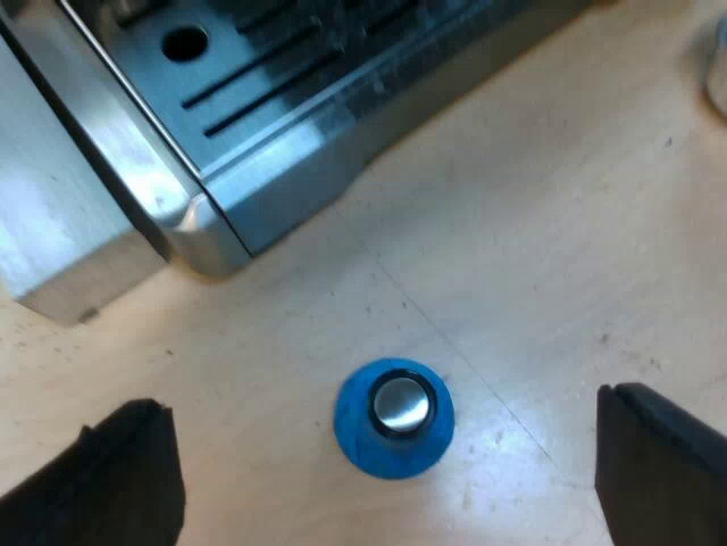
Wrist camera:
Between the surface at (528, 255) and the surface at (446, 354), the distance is 61mm.
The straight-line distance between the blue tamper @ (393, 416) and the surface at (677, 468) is 138mm.
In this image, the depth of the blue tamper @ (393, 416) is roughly 228mm.
